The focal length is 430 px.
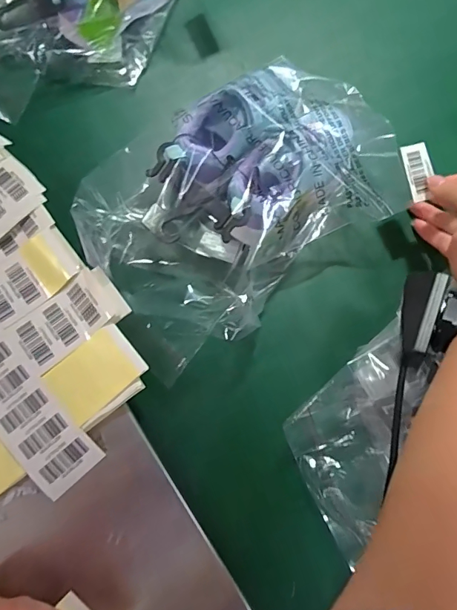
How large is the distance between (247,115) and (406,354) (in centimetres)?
24.2

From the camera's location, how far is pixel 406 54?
18.87 inches

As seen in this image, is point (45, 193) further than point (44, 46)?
No

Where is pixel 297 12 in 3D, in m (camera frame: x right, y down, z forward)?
(0.080, -0.339, 0.493)

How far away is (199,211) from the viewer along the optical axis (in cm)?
37.0

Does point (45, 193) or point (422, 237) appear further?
point (422, 237)

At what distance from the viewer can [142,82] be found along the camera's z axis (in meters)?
0.46

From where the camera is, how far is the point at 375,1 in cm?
49.7

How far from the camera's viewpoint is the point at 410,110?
1.548ft

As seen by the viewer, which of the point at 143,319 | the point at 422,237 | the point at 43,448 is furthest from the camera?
the point at 422,237

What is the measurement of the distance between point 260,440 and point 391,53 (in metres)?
0.45

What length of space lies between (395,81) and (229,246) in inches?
10.92

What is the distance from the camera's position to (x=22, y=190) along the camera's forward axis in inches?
14.74

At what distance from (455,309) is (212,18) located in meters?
0.42

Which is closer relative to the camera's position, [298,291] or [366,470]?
[366,470]

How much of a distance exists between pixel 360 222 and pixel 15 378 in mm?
341

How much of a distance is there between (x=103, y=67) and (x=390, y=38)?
1.071 feet

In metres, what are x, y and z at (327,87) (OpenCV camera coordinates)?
(0.097, -0.213, 0.417)

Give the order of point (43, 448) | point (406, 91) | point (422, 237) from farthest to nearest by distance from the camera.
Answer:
1. point (406, 91)
2. point (422, 237)
3. point (43, 448)

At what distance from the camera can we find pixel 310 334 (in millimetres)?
400

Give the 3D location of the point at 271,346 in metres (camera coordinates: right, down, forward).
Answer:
(0.040, 0.038, 0.396)

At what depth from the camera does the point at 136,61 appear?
45.3 cm

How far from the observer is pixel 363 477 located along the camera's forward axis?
34.3cm
